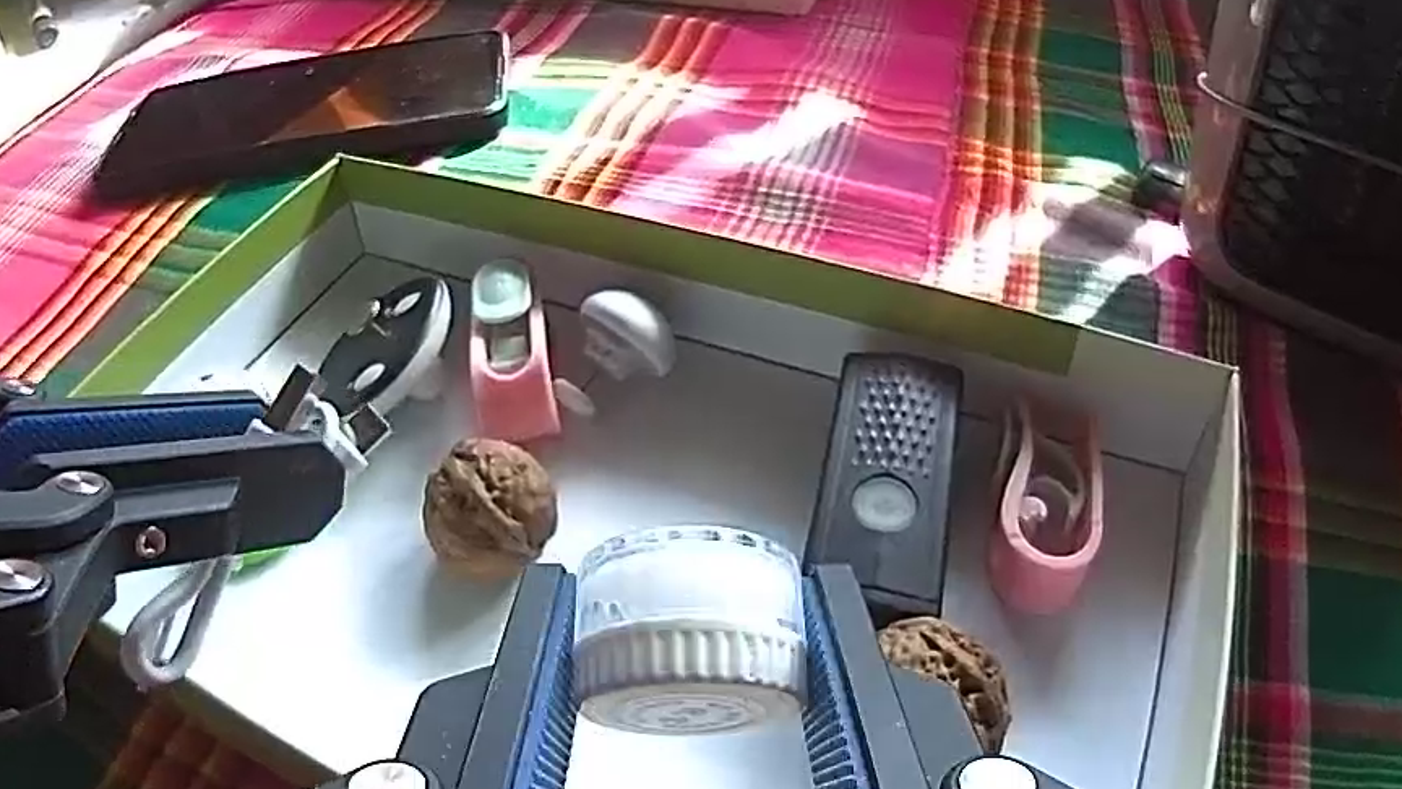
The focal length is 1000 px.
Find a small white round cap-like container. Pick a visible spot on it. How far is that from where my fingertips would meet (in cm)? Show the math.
Where the fingertips would meet: at (685, 620), depth ≈ 12.9 cm
Small white round cap-like container: at (688, 620), depth ≈ 10.3 cm
Ahead = object depth - fingertip depth = 10.3 - 12.9 = -2.6 cm
Right of the fingertips ≈ 0.0 cm
Down from the fingertips ≈ -0.7 cm
Distance = sqrt(ahead^2 + right^2 + down^2) = sqrt((-2.6)^2 + 0.0^2 + (-0.7)^2) = 2.7 cm
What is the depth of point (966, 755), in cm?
8.4
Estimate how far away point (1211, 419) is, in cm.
20.1
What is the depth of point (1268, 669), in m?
0.18
